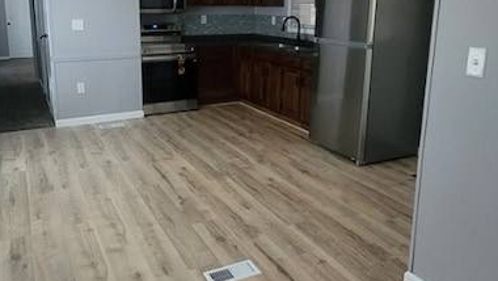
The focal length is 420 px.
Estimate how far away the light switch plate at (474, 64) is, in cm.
181.5
